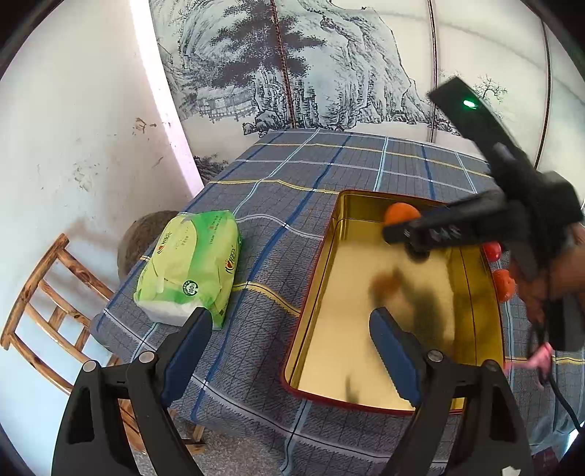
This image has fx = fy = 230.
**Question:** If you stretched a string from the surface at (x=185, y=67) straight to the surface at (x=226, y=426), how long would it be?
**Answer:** 1014 millimetres

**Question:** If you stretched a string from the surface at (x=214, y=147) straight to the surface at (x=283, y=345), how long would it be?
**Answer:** 901 millimetres

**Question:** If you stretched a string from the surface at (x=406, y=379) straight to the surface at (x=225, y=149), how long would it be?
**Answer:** 972 millimetres

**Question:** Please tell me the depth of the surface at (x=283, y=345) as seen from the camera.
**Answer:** 189 millimetres

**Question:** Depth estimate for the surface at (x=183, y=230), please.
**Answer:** 233 millimetres

